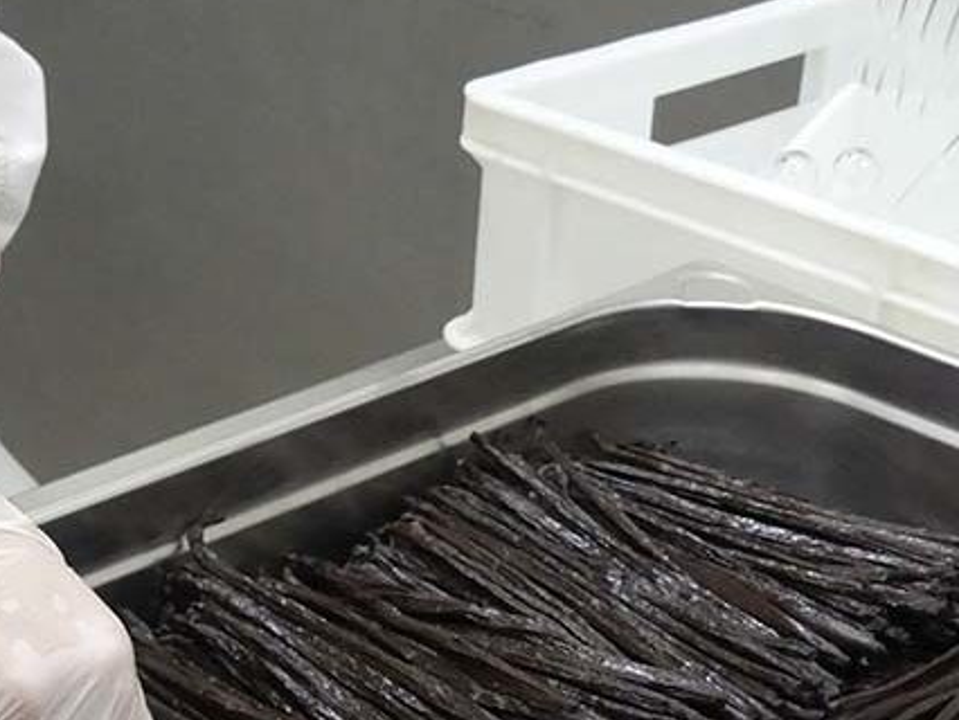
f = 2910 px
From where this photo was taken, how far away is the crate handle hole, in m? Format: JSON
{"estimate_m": 1.60}
